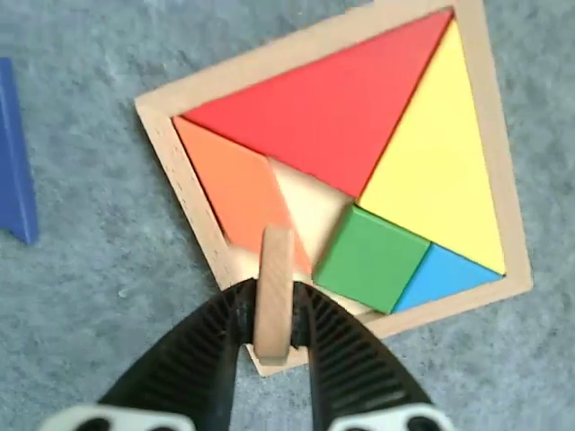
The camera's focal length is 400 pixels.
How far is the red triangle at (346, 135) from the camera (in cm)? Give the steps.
Real size ≈ 4.5 cm
Endpoints: (316, 61), (365, 183)
Size in the image = √((365 − 316)² + (183 − 61)²) = 131 px
Distance from the camera = focal length × real size / size in the image = 400 × 4.5 / 131 = 13.7 cm
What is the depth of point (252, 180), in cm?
14.7
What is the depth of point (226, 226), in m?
0.153
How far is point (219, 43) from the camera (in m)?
0.141
